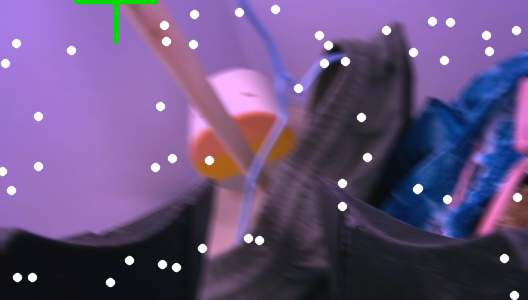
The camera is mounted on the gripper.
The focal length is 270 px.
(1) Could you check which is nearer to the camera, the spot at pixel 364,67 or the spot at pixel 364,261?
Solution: the spot at pixel 364,261
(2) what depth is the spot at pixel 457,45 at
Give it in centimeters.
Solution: 45.5 centimeters
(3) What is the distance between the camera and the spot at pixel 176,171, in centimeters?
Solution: 78.7 centimeters
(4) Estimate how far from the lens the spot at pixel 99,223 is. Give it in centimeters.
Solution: 65.7 centimeters
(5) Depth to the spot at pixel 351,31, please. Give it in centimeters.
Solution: 56.5 centimeters
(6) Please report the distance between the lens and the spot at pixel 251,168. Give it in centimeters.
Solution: 32.8 centimeters
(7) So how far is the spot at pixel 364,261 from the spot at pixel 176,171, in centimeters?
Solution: 77.0 centimeters
